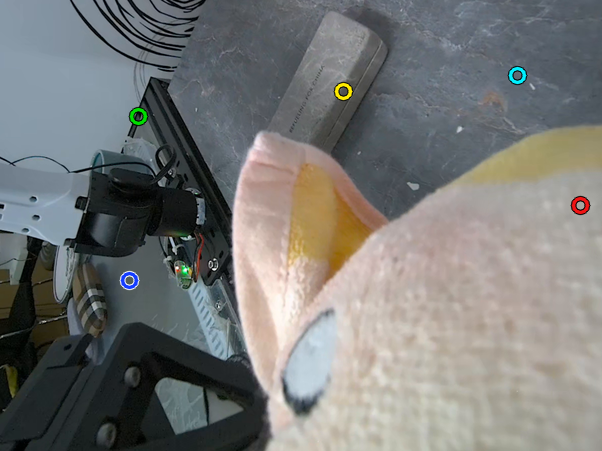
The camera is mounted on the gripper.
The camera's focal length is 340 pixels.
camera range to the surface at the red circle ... 5cm
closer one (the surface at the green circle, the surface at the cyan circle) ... The surface at the cyan circle
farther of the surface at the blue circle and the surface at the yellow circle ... The surface at the blue circle
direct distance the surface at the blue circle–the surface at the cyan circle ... 66cm
